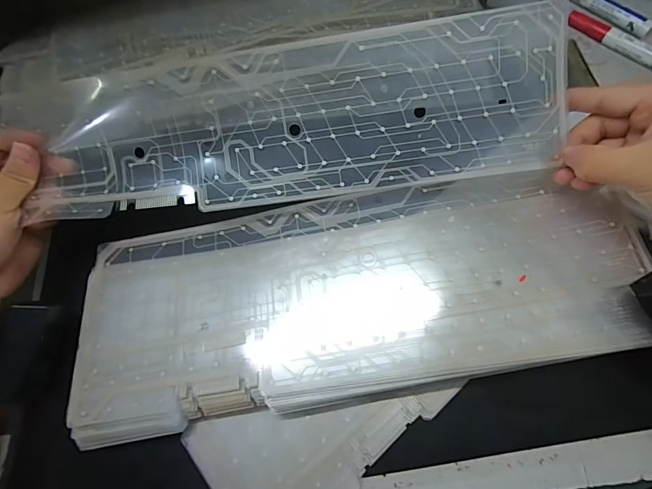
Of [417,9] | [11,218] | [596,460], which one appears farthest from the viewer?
[417,9]

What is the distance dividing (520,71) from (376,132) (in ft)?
0.36

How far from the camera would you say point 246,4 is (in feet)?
1.16

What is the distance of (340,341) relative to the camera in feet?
0.86

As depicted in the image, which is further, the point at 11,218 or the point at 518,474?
the point at 11,218

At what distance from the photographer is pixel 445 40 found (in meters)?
0.25

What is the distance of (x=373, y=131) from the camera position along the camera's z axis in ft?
0.90

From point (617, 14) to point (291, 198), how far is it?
0.40 m

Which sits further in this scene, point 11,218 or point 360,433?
point 11,218

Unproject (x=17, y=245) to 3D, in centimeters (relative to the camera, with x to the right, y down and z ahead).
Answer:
(-24.1, 0.0, 30.1)

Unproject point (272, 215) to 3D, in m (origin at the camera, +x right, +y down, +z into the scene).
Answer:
(-0.045, -0.025, 0.313)

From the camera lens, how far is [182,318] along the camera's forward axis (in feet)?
0.96

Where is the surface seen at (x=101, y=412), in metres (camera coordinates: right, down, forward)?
(-0.158, 0.117, 0.273)

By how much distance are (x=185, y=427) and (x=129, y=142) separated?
21.8 cm

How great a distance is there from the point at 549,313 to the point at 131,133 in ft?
1.11

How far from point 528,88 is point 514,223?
0.324 ft

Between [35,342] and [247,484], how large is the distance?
18.5 cm

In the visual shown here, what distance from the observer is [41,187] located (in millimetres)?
310

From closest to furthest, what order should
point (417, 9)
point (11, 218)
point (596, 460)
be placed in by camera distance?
point (596, 460), point (11, 218), point (417, 9)

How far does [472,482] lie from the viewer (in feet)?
0.82

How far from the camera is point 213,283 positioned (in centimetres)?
30.0

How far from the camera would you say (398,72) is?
25.9 centimetres

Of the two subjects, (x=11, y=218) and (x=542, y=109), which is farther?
(x=11, y=218)
